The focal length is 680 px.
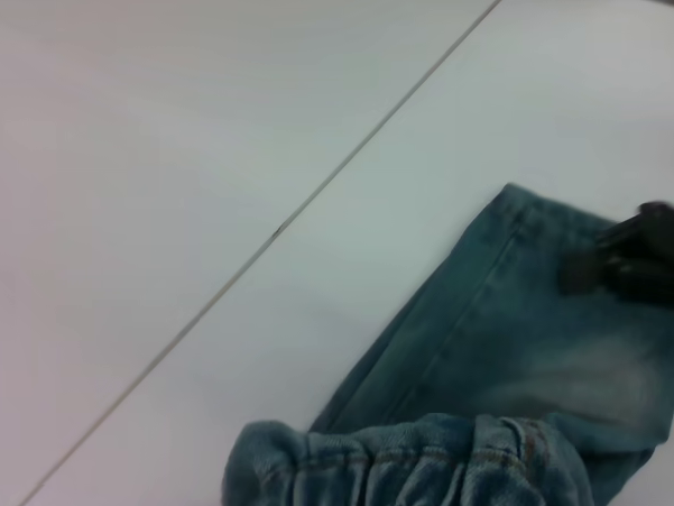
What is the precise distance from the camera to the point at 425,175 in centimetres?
56.8

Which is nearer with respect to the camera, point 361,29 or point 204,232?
point 204,232

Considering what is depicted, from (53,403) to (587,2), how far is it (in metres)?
0.64

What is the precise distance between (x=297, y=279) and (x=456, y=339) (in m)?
0.12

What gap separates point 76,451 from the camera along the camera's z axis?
42.3cm

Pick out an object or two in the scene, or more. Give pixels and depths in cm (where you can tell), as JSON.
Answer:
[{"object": "flat denim", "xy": [510, 329], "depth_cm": 46.1}, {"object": "waist", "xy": [409, 471]}]

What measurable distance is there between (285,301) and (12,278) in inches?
8.14

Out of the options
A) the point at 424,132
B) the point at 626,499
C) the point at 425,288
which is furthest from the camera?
the point at 424,132

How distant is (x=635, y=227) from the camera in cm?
45.0

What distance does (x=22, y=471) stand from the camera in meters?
0.42

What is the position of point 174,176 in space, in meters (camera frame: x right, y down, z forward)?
(-0.138, -0.065, 0.580)

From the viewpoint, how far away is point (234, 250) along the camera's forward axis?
1.718ft

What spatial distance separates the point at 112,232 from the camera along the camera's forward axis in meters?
0.54

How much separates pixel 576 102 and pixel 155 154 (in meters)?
0.38

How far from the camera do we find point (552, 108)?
2.020 feet

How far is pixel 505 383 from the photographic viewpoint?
43.5cm

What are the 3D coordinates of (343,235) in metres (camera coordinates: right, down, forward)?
(0.005, -0.014, 0.530)

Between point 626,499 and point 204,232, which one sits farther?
point 204,232
